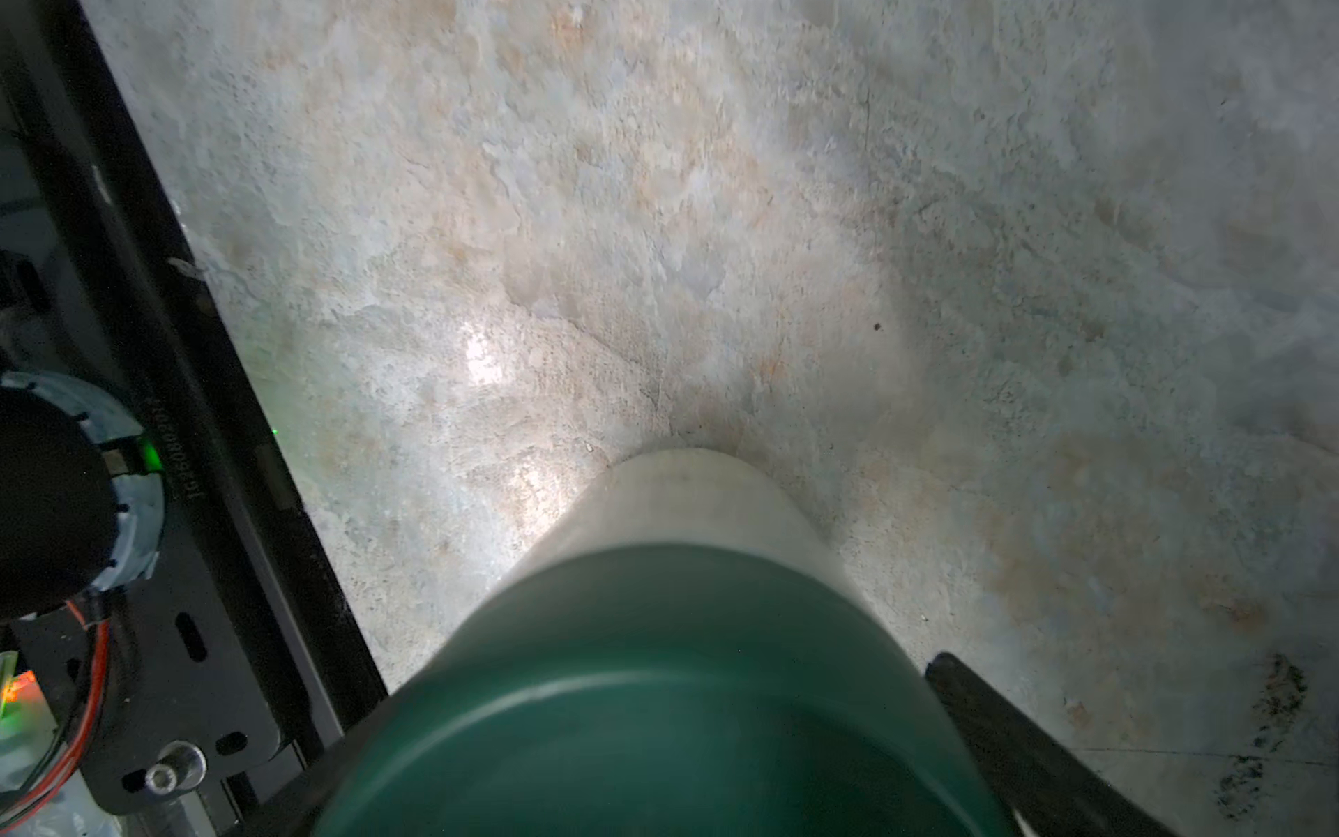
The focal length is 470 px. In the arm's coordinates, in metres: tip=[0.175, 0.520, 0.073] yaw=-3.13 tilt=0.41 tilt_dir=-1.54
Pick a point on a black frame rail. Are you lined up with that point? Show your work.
Black frame rail: at (174, 460)
Where the gripper would land: (685, 562)
Error right in the picture ≈ -0.164 m
Error up in the picture ≈ 0.032 m
Picture right, in the arm's axes = (cos(yaw), sin(yaw)) = (cos(-3.13), sin(-3.13)) = (-1.000, -0.012)
Picture up, in the arm's axes = (-sin(yaw), cos(yaw)) = (0.012, -1.000)
Move = error right × picture right + error up × picture up = -0.164 × (-1.000, -0.012) + 0.032 × (0.012, -1.000) = (0.164, -0.030) m
New position = tip + move = (0.175, 0.520) + (0.164, -0.030) = (0.339, 0.490) m
Distance to move = √(0.164² + (-0.030)²) = 0.167 m
Lined up (within 0.02 m)? 0.167 ≥ 0.02, so no
